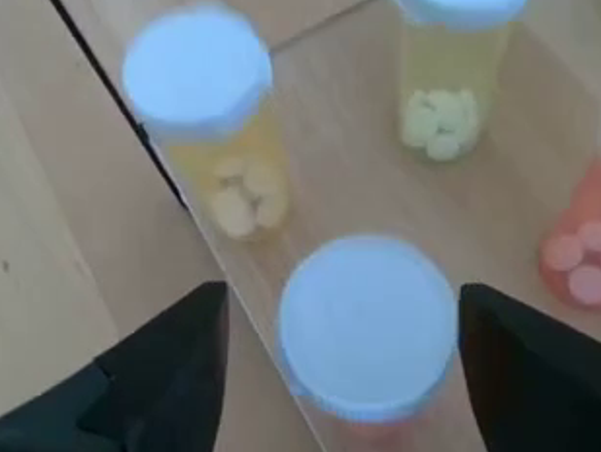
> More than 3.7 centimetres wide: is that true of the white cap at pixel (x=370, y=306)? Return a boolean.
false
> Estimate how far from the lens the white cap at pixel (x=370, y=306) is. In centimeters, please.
8.9 centimetres
